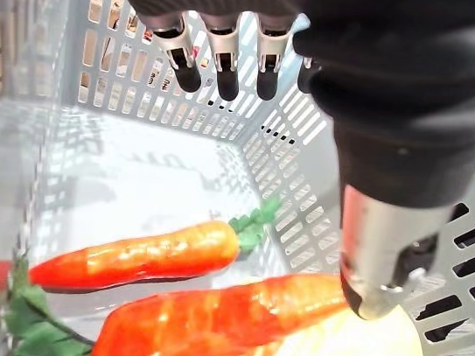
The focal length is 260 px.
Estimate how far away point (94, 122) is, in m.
0.284
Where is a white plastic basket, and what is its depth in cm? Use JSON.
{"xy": [94, 152], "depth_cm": 26.4}
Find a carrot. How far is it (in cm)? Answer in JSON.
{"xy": [181, 253], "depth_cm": 20.6}
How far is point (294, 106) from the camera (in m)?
0.308
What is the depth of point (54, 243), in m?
0.202
